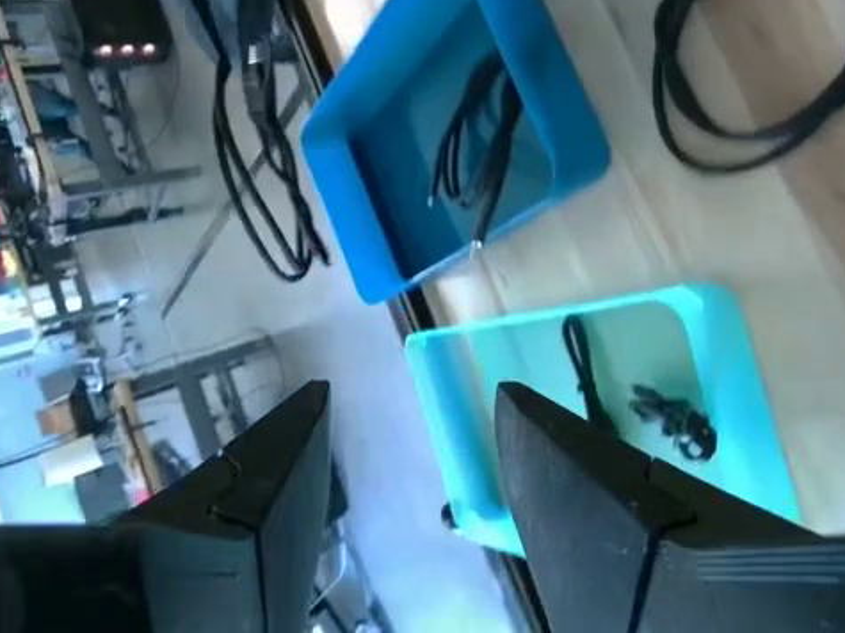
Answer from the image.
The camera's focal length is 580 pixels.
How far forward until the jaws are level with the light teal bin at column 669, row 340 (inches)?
9.6 inches.

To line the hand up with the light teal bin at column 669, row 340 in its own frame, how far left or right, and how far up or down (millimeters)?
188 millimeters right; 84 millimeters down.

